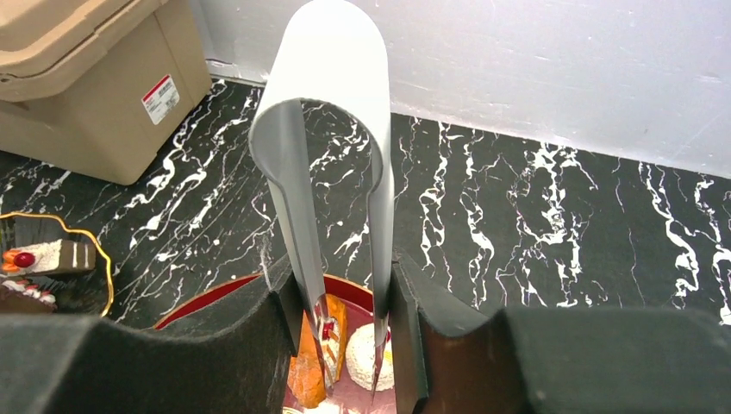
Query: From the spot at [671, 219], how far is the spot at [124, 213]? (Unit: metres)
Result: 0.635 metres.
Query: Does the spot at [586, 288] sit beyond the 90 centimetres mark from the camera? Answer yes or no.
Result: No.
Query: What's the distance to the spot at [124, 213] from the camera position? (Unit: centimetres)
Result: 42.6 centimetres.
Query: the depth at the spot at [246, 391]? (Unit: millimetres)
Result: 70 millimetres.
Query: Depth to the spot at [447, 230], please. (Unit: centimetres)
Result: 41.9 centimetres.
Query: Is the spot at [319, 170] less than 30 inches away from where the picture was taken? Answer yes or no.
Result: Yes.
